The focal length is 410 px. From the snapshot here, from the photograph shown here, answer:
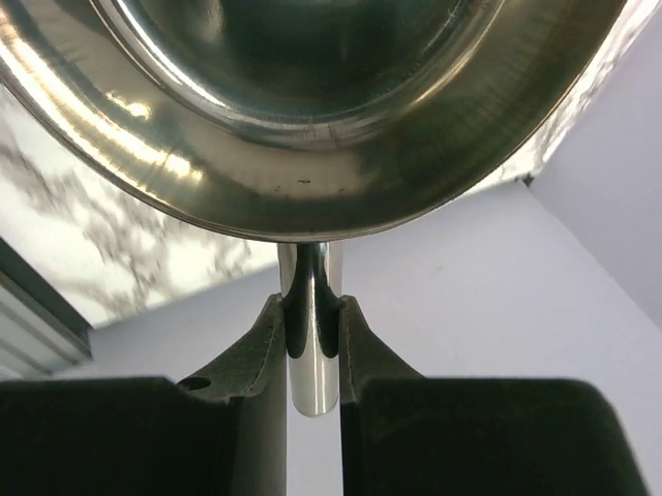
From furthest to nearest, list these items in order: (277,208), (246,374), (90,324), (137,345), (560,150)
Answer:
(560,150) → (137,345) → (90,324) → (277,208) → (246,374)

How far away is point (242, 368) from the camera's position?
83 mm

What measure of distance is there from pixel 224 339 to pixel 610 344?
0.540 m

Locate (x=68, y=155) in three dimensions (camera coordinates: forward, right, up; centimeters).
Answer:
(28.4, -18.8, 6.7)

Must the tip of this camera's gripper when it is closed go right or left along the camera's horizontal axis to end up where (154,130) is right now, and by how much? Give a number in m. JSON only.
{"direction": "left", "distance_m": 0.037}

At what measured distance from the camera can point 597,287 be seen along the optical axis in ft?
2.067

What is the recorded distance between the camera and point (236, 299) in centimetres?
55.3

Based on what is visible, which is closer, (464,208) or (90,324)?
(90,324)

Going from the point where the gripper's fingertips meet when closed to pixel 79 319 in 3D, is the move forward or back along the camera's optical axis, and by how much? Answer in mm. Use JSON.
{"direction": "forward", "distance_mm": 297}

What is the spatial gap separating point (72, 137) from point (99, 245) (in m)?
0.328

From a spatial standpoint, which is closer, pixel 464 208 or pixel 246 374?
pixel 246 374

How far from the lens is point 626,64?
0.527 m

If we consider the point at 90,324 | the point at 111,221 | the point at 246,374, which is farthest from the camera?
the point at 90,324

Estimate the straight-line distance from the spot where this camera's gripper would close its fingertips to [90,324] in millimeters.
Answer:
420

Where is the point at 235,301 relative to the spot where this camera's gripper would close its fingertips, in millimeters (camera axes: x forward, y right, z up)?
(402, -128, -50)

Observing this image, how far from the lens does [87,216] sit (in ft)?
1.095

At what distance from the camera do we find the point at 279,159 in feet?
0.370

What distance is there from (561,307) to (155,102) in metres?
0.646

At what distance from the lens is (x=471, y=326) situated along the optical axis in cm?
57.2

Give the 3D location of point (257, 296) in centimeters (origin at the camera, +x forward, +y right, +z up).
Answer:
(55.7, -10.5, -6.3)

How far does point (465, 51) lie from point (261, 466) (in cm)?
10.6

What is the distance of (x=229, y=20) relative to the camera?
0.360 feet

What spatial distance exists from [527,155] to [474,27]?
583 millimetres

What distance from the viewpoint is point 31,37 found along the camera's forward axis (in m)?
0.077

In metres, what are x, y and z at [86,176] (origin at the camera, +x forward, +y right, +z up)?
(0.303, -0.187, 0.056)

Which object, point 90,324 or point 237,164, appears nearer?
point 237,164

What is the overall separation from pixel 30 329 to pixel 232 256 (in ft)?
0.711
